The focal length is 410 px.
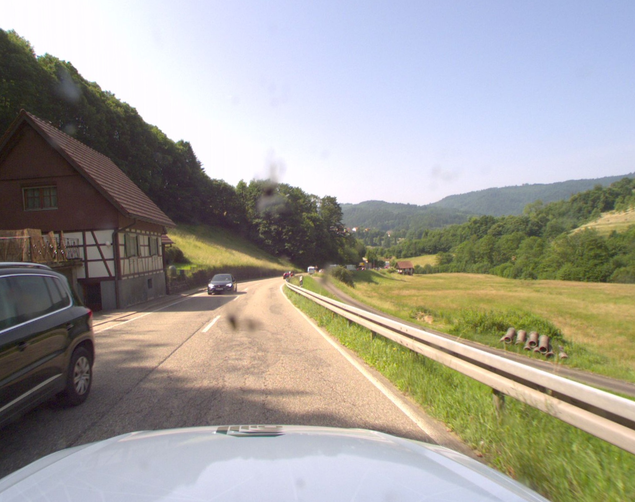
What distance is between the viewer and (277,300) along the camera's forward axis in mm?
21947

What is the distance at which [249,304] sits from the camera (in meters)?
18.7

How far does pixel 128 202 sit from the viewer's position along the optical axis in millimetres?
17194

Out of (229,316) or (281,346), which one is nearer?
(281,346)

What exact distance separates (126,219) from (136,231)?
1760 mm

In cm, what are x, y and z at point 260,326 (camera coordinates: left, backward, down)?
(167, -1119, 210)

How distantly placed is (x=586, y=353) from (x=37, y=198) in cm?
4577

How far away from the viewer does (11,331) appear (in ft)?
10.3

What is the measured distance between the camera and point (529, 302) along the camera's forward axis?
84.7m

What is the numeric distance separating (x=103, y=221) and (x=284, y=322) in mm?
9612

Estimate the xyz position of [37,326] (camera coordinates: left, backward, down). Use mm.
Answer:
(2554, -3263, 670)

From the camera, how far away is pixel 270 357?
7182 mm

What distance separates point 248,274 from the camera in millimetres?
67244

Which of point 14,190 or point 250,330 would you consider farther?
point 14,190

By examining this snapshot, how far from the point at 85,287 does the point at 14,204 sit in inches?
588

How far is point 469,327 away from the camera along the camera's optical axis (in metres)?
45.4

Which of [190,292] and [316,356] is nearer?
[316,356]

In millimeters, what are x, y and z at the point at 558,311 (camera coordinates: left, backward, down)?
(-37465, -73144, 9779)

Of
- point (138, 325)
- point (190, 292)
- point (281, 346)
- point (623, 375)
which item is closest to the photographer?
point (281, 346)

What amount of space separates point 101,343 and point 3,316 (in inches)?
65.9

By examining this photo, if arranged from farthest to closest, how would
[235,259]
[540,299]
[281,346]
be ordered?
[540,299] > [235,259] > [281,346]

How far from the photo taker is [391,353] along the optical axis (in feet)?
21.7

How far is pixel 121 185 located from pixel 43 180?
494 centimetres
